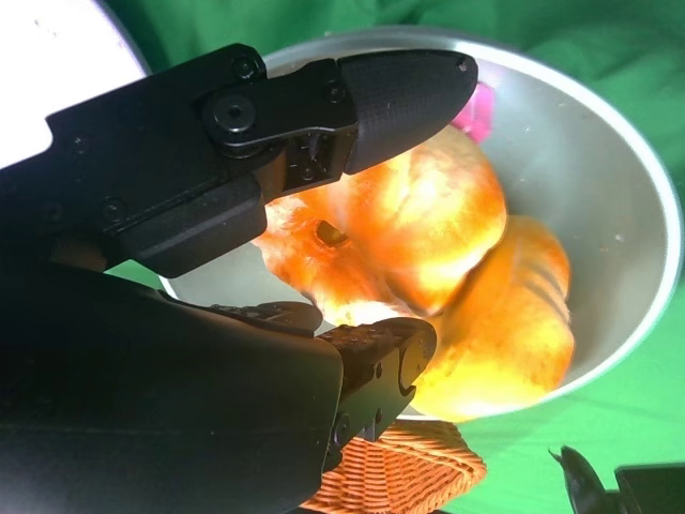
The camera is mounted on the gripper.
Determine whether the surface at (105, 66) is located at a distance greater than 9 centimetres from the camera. Yes.
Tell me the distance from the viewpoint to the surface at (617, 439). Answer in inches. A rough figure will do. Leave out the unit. 14
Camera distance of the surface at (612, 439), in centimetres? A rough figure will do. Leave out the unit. 37
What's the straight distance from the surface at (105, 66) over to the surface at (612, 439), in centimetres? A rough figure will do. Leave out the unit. 47
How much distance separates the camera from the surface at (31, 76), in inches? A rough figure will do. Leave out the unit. 9
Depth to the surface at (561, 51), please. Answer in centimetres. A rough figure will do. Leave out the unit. 18
